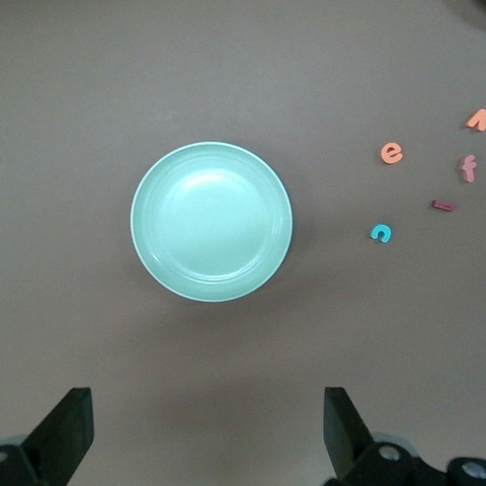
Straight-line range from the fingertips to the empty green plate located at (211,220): 13.7 in.
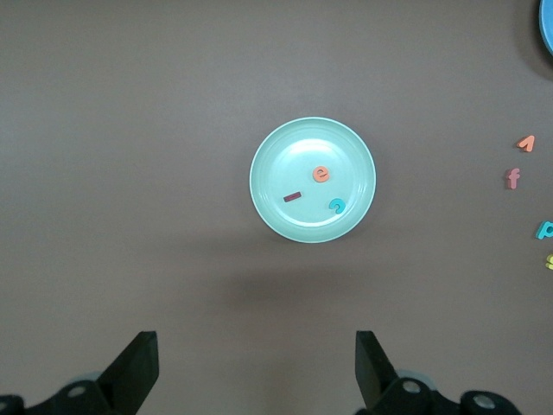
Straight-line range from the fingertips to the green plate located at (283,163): 15.8 in.
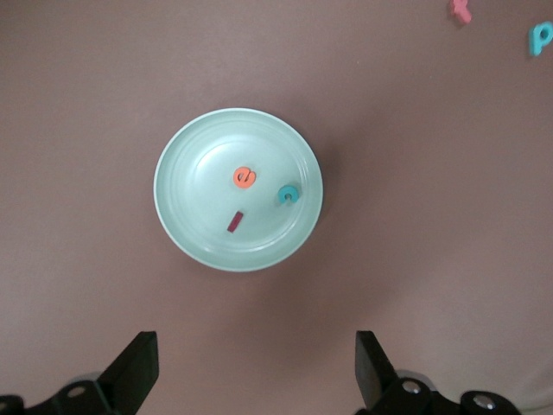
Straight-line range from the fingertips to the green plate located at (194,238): 10.7 in.
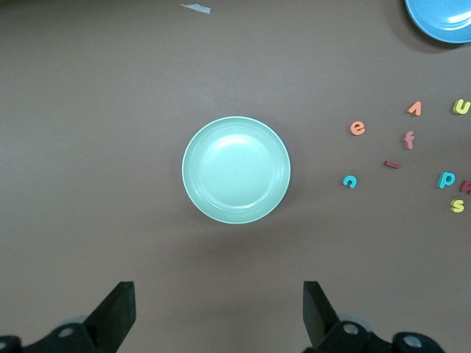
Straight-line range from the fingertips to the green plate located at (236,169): 15.1 in.
